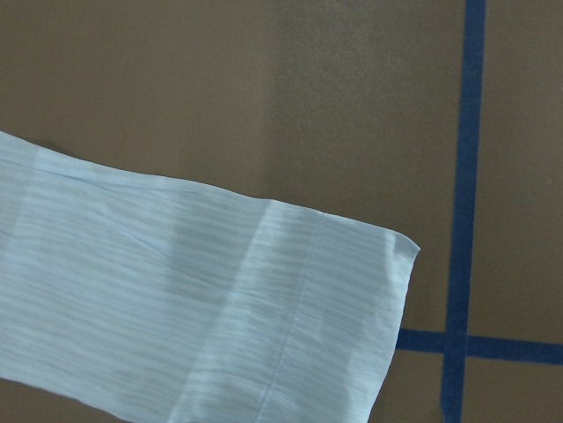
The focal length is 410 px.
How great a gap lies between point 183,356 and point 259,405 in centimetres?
4.5

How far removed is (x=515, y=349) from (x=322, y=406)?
0.095 m

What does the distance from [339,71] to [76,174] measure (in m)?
0.147

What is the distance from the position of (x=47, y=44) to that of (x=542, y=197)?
0.881 ft

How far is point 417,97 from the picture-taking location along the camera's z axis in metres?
0.203

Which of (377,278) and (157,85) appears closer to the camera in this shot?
(377,278)

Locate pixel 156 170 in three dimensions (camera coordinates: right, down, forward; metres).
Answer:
(-0.066, -0.021, 0.211)

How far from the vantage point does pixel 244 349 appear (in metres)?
0.200

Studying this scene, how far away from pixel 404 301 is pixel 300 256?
54 mm

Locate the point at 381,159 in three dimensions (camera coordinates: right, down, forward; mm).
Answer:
(49, -25, 202)

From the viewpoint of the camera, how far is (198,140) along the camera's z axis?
0.210 meters

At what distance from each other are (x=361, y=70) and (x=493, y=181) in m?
0.085

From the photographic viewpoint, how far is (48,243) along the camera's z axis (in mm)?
212

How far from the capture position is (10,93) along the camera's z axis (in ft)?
0.723

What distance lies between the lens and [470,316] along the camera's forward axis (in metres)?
0.194

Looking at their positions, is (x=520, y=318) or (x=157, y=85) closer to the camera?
(x=520, y=318)

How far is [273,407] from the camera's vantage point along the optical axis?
0.646 feet

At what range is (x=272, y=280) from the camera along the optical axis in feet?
0.663

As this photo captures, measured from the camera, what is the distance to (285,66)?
21.0cm

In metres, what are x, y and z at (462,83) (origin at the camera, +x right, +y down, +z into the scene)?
(0.089, -0.063, 0.202)
